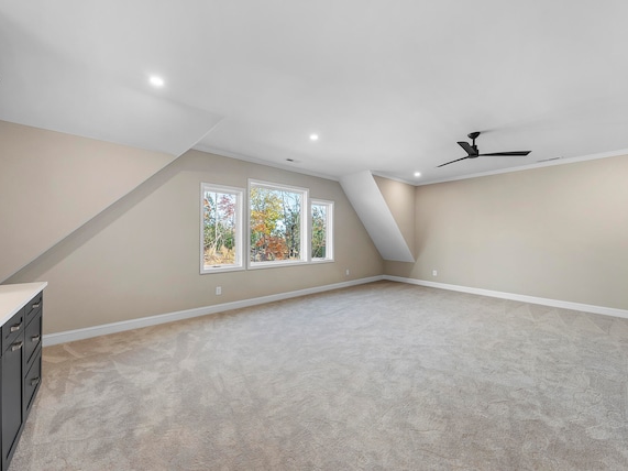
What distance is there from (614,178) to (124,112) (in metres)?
6.99

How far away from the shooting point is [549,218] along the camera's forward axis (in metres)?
5.30

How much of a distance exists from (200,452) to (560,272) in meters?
6.20

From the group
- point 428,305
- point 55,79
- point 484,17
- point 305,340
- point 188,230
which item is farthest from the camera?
point 428,305

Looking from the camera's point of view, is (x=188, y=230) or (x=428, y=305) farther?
(x=428, y=305)

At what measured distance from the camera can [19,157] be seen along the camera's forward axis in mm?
2639

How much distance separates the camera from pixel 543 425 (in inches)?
77.3

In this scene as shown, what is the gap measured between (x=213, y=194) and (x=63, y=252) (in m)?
2.06

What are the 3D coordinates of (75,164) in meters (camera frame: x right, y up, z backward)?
(-2.61, 0.77, -2.95)

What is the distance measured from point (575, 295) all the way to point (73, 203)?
24.7 feet

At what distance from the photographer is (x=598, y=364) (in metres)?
2.90

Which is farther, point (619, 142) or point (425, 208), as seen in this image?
point (425, 208)

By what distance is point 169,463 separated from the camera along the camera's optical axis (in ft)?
4.99

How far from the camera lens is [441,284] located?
6725mm

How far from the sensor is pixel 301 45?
1.96 meters

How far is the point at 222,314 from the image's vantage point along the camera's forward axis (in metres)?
4.28

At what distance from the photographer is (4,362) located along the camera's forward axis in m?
1.37

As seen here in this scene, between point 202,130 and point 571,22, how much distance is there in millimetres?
3226

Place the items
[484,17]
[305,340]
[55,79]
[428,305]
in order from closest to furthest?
1. [484,17]
2. [55,79]
3. [305,340]
4. [428,305]

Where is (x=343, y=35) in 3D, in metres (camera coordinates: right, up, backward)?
(0.19, 1.33, -1.88)

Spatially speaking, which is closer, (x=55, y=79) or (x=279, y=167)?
(x=55, y=79)

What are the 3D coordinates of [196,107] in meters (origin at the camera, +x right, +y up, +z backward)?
(-1.22, 1.32, -2.84)

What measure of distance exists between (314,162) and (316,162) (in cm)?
4
